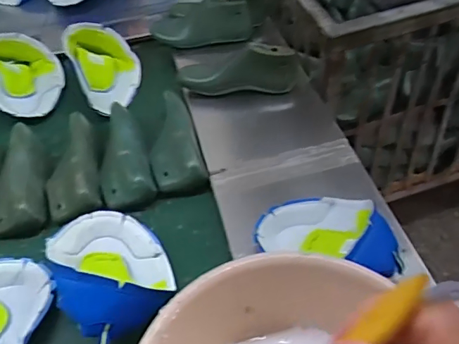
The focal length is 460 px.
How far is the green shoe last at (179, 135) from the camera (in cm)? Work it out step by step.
Edge pixels: (164, 91), (195, 189)
True size ≈ 18.0 cm
Size in pixels = √((195 − 164)² + (189 − 91)²) = 103 px
Distance from the camera = focal length × true size ÷ size in pixels = 460 × 18.0 ÷ 103 = 80.4 cm
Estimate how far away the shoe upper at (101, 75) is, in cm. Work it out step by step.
Edge pixels: (85, 22), (126, 107)
True size ≈ 19.6 cm
Size in pixels = √((126 − 85)² + (107 − 22)²) = 94 px
Distance from the camera = focal length × true size ÷ size in pixels = 460 × 19.6 ÷ 94 = 95.9 cm
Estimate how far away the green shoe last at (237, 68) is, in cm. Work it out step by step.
Edge pixels: (177, 71), (298, 66)
True size ≈ 23.0 cm
Size in pixels = √((298 − 177)² + (71 − 66)²) = 121 px
Distance from the camera = focal length × true size ÷ size in pixels = 460 × 23.0 ÷ 121 = 87.4 cm
